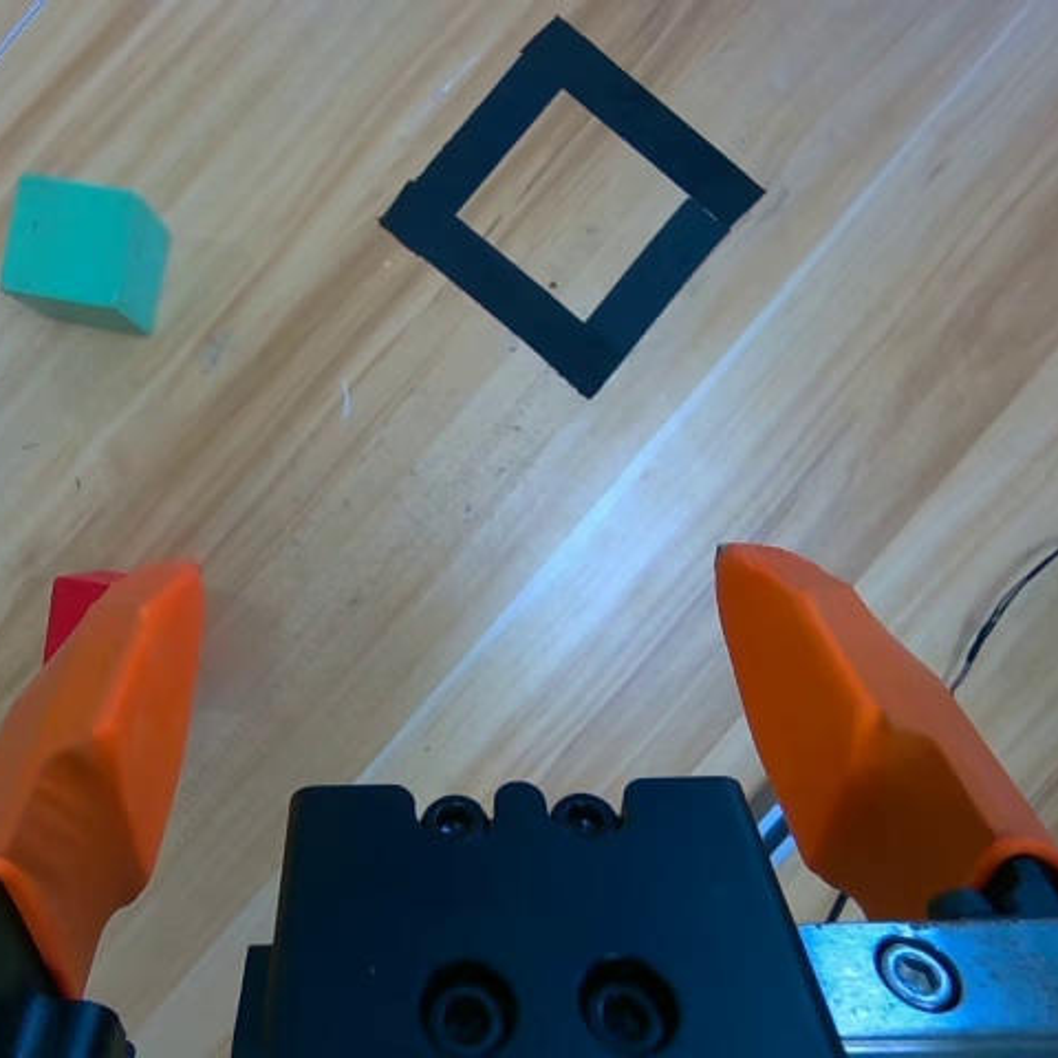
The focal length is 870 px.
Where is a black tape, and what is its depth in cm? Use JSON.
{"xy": [558, 60], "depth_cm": 32.3}
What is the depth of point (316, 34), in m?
0.325
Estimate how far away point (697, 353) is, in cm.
32.1
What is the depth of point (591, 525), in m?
0.322
